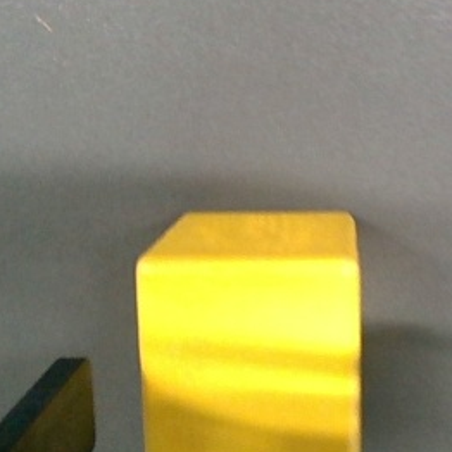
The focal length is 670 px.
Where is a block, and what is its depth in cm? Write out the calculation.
Location: (247, 294)
Edge pixels: (138, 341), (359, 341)
Size in the image = 359 - 138 = 221 px
True size ≈ 4.6 cm
Depth = focal length · true size / size in the image = 670 · 4.6 / 221 = 13.9 cm
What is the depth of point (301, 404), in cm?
13.9
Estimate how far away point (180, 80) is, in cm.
19.2
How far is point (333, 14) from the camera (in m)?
0.190
